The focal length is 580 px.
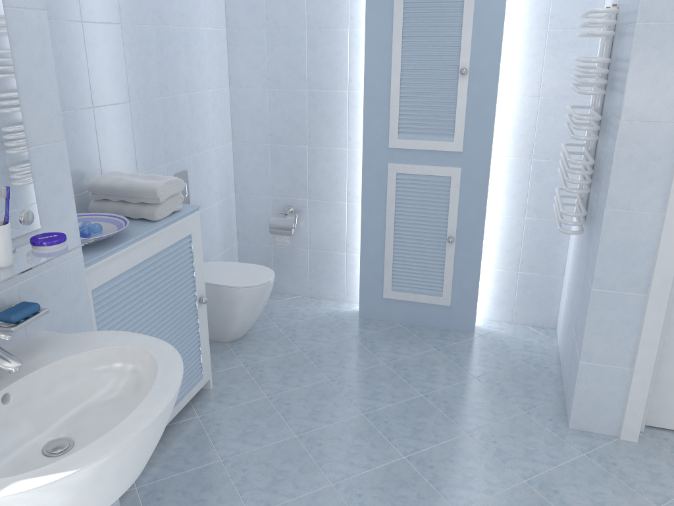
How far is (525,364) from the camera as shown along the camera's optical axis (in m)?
3.10

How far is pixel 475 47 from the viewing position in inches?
115

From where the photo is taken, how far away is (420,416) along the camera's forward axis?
105 inches

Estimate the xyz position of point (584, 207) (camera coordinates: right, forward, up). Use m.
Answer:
(1.08, 2.55, 0.20)

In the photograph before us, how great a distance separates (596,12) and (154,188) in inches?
71.5

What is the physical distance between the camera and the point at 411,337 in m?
3.37

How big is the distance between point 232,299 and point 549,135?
1.92 m

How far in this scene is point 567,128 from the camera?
262 cm

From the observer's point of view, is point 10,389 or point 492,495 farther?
point 492,495

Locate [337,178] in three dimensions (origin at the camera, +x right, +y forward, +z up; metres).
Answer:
(0.01, 3.57, 0.45)

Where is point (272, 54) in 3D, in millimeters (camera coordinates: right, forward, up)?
(-382, 3439, 1169)

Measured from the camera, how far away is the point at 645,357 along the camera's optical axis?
236 cm

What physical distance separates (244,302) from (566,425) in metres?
1.68

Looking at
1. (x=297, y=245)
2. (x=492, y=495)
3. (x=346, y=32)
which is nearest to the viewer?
(x=492, y=495)

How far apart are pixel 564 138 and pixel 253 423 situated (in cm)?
217

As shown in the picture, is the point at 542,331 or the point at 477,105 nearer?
the point at 477,105

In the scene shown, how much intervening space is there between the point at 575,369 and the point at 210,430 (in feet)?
5.30

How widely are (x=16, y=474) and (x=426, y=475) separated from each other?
59.9 inches

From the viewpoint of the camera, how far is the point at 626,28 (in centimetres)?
220

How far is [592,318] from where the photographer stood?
94.2 inches

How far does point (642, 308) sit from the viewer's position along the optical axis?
2323 millimetres

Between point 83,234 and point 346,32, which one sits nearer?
point 83,234

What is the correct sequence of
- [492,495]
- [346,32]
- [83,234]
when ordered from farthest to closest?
1. [346,32]
2. [492,495]
3. [83,234]
